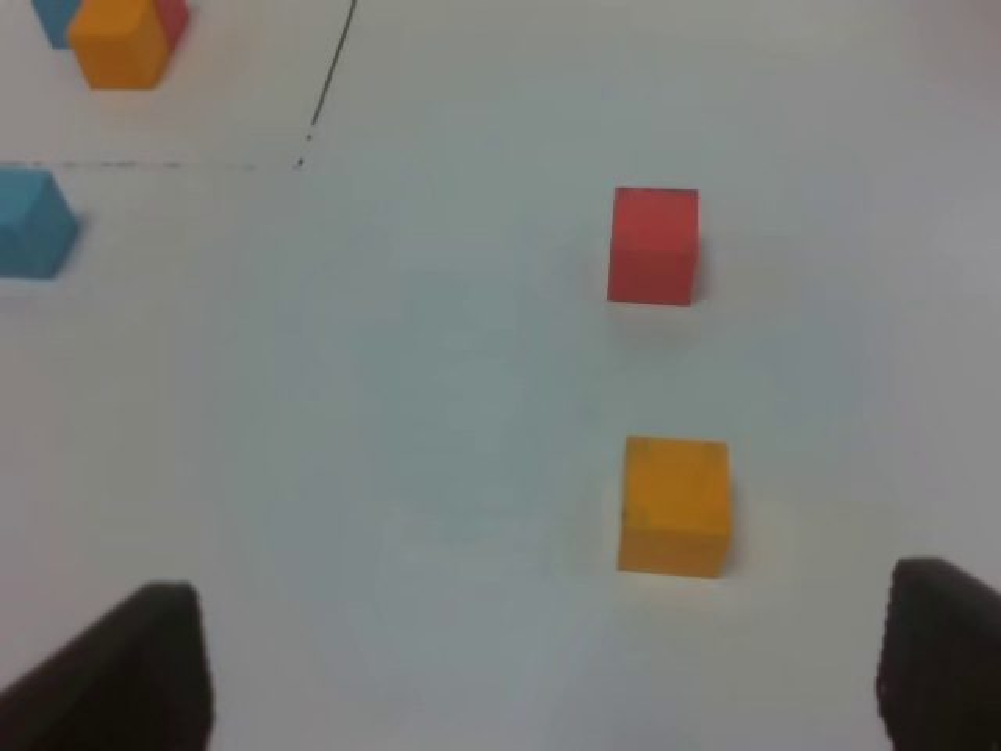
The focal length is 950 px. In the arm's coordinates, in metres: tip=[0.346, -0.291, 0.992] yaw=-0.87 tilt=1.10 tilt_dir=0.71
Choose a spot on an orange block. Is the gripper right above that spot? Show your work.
Orange block: at (673, 504)
Going straight down, the gripper lands: below the picture
Error right in the picture ≈ 0.066 m
Error up in the picture ≈ 0.138 m
Picture right, in the arm's axes = (cos(yaw), sin(yaw)) = (cos(-0.87), sin(-0.87)) = (0.645, -0.764)
Picture up, in the arm's axes = (-sin(yaw), cos(yaw)) = (0.764, 0.645)
Move = error right × picture right + error up × picture up = 0.066 × (0.645, -0.764) + 0.138 × (0.764, 0.645) = (0.148, 0.039) m
Target = tip + move = (0.346, -0.291) + (0.148, 0.039) = (0.494, -0.252) m
Distance to move = √(0.148² + 0.039²) = 0.153 m
Lined up (within 0.02 m)? 0.153 ≥ 0.02, so no
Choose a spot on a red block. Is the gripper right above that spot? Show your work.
Red block: at (652, 244)
Going straight down, the gripper lands: below the picture
Error right in the picture ≈ 0.074 m
Error up in the picture ≈ 0.274 m
Picture right, in the arm's axes = (cos(yaw), sin(yaw)) = (cos(-0.87), sin(-0.87)) = (0.645, -0.764)
Picture up, in the arm's axes = (-sin(yaw), cos(yaw)) = (0.764, 0.645)
Move = error right × picture right + error up × picture up = 0.074 × (0.645, -0.764) + 0.274 × (0.764, 0.645) = (0.257, 0.120) m
Target = tip + move = (0.346, -0.291) + (0.257, 0.120) = (0.603, -0.171) m
Distance to move = √(0.257² + 0.120²) = 0.284 m
Lined up (within 0.02 m)? 0.284 ≥ 0.02, so no
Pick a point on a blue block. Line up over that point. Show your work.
Blue block: at (32, 224)
Going straight down, the gripper lands: below the picture
Error right in the picture ≈ -0.225 m
Error up in the picture ≈ 0.312 m
Picture right, in the arm's axes = (cos(yaw), sin(yaw)) = (cos(-0.87), sin(-0.87)) = (0.645, -0.764)
Picture up, in the arm's axes = (-sin(yaw), cos(yaw)) = (0.764, 0.645)
Move = error right × picture right + error up × picture up = -0.225 × (0.645, -0.764) + 0.312 × (0.764, 0.645) = (0.093, 0.373) m
Target = tip + move = (0.346, -0.291) + (0.093, 0.373) = (0.439, 0.082) m
Distance to move = √(0.093² + 0.373²) = 0.384 m
Lined up before moving (within 0.02 m)? 0.384 ≥ 0.02, so no
